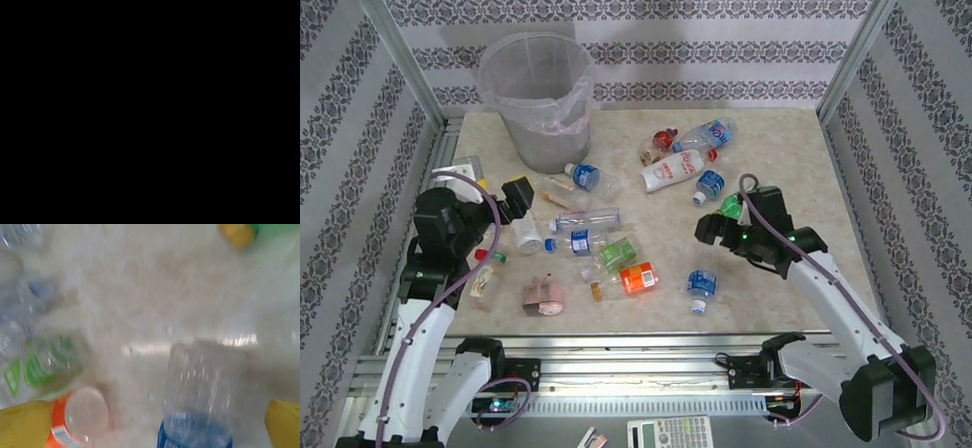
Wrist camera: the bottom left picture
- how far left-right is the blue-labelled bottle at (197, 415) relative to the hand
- Right 0.038 m.
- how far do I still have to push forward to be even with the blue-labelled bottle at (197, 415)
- 0.084 m.
